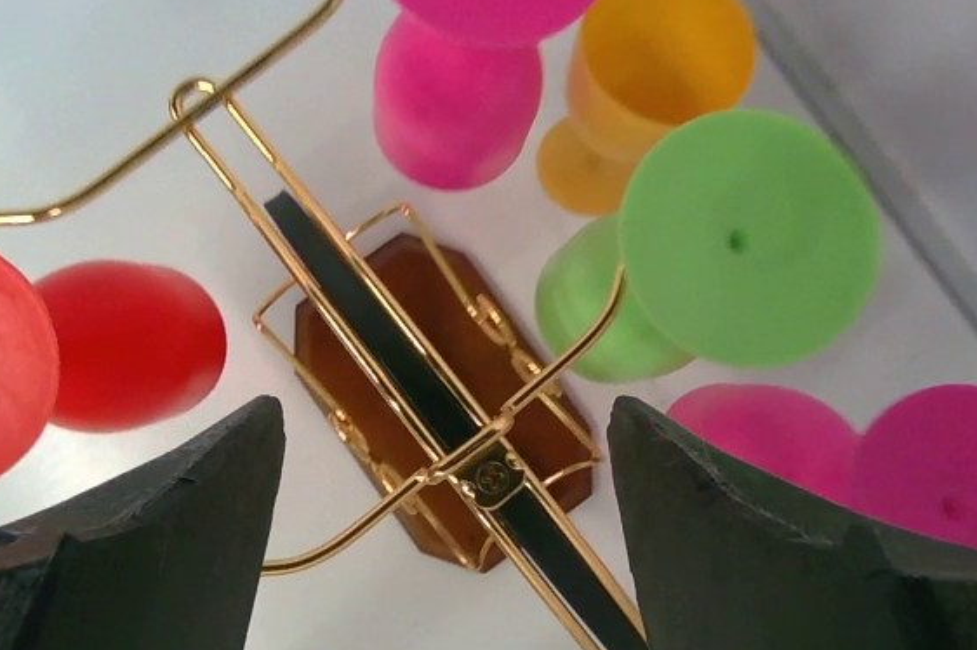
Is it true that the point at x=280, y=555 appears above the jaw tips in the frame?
no
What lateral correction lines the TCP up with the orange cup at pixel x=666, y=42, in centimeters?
right by 10.8 cm
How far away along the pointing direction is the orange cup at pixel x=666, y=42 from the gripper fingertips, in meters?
0.240 m
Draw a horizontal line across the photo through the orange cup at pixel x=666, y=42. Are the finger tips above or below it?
below
